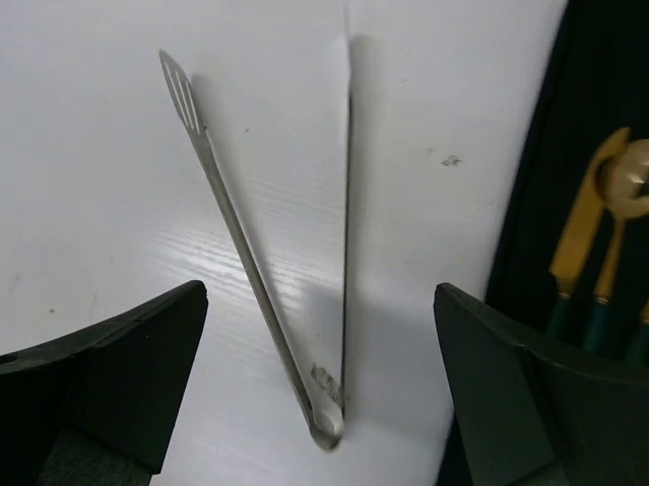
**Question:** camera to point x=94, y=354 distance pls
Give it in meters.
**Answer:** Approx. 0.084 m.

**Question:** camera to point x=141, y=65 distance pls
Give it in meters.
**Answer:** Approx. 0.290 m.

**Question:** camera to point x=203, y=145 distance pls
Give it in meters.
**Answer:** Approx. 0.277 m.

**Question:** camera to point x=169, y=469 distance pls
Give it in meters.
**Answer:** Approx. 0.255 m.

